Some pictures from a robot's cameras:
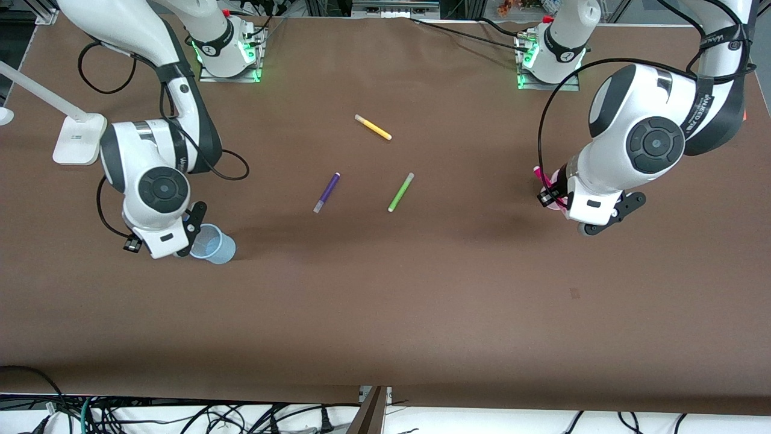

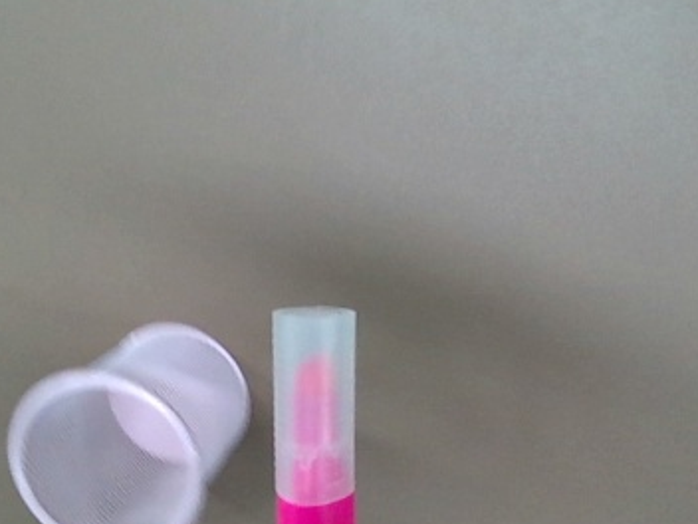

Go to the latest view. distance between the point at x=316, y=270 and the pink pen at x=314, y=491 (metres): 0.270
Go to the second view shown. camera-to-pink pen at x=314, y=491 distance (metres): 0.141
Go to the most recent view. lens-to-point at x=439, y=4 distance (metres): 0.374
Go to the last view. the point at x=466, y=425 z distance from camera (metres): 0.412
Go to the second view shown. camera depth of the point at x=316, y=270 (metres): 0.408
